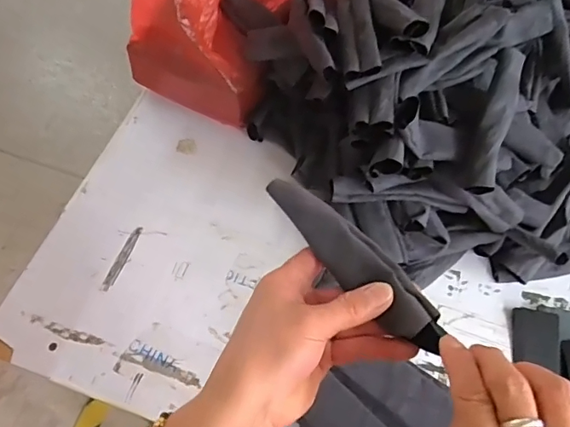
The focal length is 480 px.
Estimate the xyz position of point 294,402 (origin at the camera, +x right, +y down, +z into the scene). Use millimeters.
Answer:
(6, 114, 291)

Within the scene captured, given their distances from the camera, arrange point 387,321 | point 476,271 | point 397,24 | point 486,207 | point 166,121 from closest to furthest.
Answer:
point 387,321
point 397,24
point 486,207
point 476,271
point 166,121

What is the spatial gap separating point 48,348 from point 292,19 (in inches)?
16.67

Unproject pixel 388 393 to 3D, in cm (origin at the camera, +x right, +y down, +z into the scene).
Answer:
(9.4, 16.3, 44.0)

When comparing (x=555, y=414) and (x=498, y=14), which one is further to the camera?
(x=498, y=14)

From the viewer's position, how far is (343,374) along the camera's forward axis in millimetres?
465

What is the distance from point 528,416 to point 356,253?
0.137 m

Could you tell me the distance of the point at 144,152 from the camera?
0.603 m

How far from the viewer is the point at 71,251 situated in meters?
0.533

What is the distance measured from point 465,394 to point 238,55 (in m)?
0.442

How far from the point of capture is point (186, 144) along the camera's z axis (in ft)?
2.020

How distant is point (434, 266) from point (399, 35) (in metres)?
0.250

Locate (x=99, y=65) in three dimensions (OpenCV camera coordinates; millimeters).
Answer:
(-627, -501, 1634)

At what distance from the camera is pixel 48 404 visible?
1242 mm

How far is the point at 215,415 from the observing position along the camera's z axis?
274 millimetres

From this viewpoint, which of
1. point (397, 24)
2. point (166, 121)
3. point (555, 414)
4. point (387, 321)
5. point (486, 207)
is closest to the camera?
point (555, 414)

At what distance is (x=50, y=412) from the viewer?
124.2 cm

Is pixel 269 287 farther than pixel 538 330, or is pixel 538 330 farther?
pixel 538 330

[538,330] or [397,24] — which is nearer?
[397,24]

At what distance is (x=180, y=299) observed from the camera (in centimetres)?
51.8

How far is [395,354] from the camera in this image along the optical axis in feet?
1.033

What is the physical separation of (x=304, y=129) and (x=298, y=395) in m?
0.366

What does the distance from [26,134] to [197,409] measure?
167.4cm
